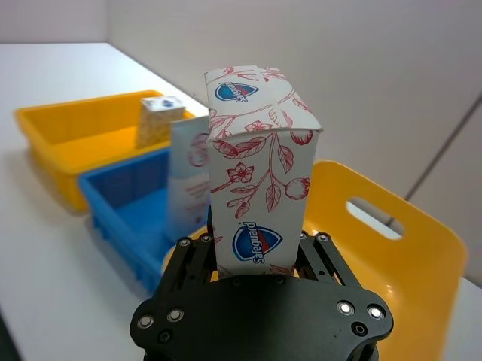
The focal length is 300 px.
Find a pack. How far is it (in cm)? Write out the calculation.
Location: (260, 189)
Endpoints: (209, 172), (312, 169)
Size in pixels = √((312 − 209)² + (172 − 169)²) = 103 px
Real size ≈ 3.6 cm
Depth = focal length × real size ÷ size in pixels = 300 × 3.6 ÷ 103 = 10.5 cm
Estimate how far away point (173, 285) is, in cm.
12.7
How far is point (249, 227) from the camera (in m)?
0.116
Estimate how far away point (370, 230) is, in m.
0.335
